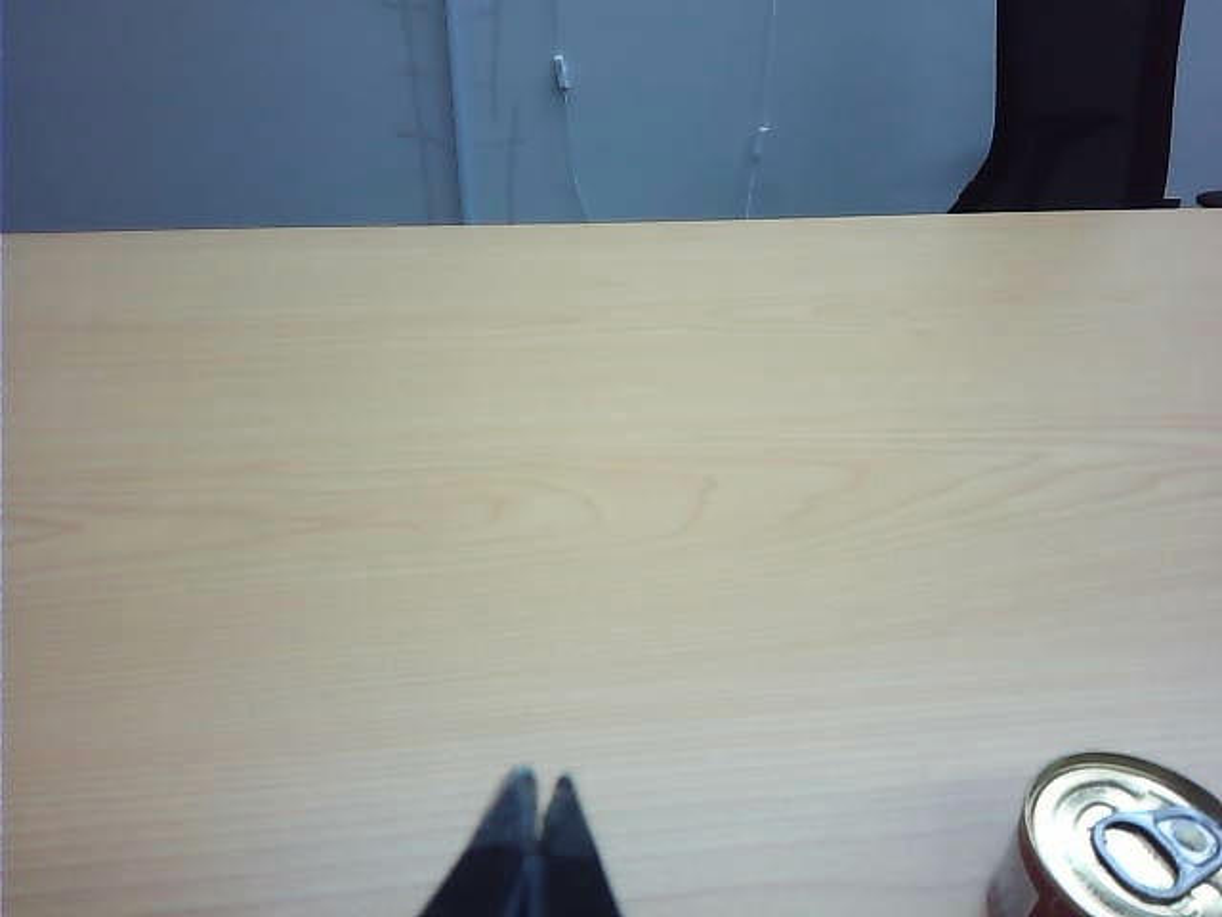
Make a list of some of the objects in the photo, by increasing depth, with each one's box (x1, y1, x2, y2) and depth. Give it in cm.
metal tin can: [985, 753, 1222, 917]; 20.4 cm
black office chair: [951, 0, 1184, 212]; 138.3 cm

